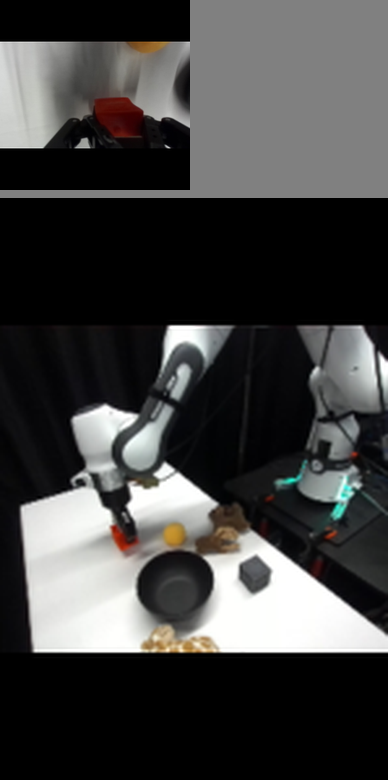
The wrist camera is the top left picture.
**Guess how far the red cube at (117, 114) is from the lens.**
112 mm.

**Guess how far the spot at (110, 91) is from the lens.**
188 mm.

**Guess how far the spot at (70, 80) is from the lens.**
174 mm.

